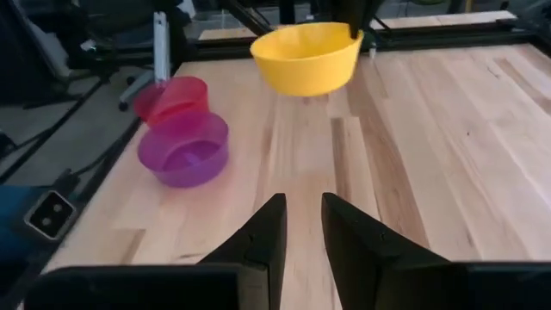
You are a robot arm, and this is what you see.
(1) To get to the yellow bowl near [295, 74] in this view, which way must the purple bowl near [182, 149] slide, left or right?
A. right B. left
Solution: A.
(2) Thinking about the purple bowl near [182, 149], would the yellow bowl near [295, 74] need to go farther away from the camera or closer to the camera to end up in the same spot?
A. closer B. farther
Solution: B.
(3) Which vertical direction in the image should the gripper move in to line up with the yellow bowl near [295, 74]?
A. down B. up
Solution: B.
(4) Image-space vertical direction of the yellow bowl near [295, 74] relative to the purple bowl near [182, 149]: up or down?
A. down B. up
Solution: B.
